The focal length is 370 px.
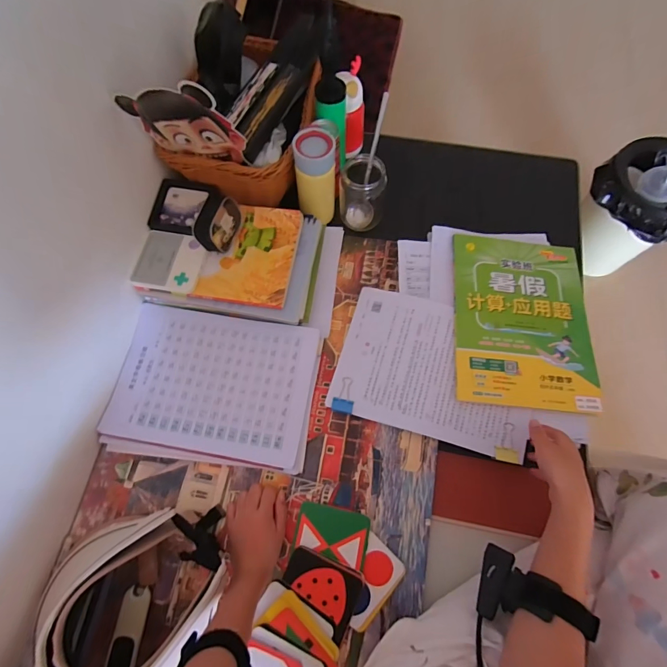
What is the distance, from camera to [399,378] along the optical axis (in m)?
0.559

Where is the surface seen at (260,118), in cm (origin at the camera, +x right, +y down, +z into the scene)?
(-10.7, -31.6, 55.2)

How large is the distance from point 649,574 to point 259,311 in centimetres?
55.1

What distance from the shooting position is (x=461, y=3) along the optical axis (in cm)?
136.9

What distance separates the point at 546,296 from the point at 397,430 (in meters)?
0.324

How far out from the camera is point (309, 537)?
48.7 centimetres

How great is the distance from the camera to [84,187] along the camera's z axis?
0.467 m

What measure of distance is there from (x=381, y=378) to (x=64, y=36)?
0.555m

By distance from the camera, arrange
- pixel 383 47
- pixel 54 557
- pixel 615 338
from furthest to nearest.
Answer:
pixel 383 47 → pixel 615 338 → pixel 54 557

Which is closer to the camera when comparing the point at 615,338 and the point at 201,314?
the point at 201,314

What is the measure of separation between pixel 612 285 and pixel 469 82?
36.65 inches

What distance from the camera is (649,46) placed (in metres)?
1.392

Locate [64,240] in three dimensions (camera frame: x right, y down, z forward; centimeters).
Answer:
(-32.9, -11.3, 45.5)

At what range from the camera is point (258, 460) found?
0.519 meters

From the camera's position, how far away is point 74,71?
16.55 inches

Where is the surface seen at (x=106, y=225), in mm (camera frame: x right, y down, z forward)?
(-309, -146, 506)

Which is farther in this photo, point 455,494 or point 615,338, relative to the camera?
point 615,338

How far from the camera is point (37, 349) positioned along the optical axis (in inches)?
17.13

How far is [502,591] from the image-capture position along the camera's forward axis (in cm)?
37.4

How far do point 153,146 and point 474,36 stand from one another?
4.569 ft

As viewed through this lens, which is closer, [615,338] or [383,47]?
[615,338]

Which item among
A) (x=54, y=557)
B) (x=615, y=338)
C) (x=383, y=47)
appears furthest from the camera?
(x=383, y=47)

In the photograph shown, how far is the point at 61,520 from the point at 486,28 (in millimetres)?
1844
